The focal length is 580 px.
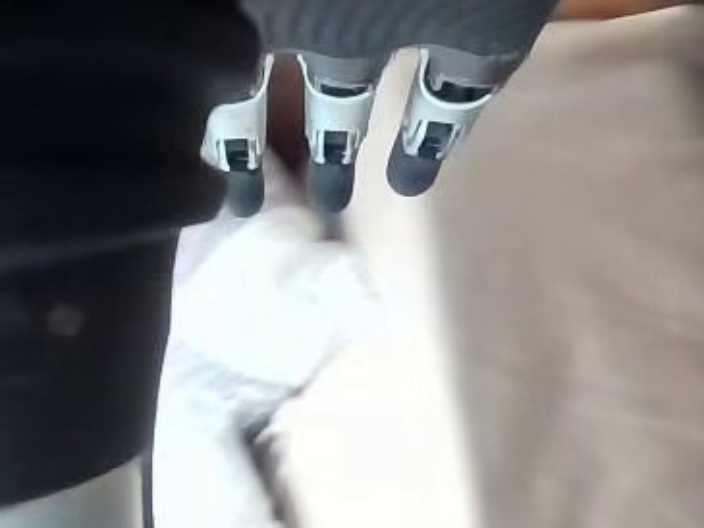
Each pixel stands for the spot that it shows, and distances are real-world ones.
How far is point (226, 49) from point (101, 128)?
0.016 meters

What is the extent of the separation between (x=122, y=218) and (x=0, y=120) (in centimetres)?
1.3

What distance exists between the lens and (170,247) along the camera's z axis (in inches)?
2.57

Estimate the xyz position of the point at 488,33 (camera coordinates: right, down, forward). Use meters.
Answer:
(0.020, -0.034, 0.096)

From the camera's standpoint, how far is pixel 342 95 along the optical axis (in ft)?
0.484

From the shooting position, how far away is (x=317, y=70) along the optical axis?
0.388ft

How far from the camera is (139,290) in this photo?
5.9cm

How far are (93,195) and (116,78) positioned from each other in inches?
0.41

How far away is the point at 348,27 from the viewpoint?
0.085m

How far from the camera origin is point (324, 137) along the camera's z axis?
0.172 metres

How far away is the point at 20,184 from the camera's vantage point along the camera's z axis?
0.045 m

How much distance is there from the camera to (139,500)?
0.064 meters

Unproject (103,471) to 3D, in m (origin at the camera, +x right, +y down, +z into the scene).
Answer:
(-0.026, 0.021, 0.056)

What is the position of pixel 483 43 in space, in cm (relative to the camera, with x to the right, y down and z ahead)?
(1.9, -3.4, 9.9)

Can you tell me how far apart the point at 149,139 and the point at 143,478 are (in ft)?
0.143

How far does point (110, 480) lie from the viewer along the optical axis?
0.057m
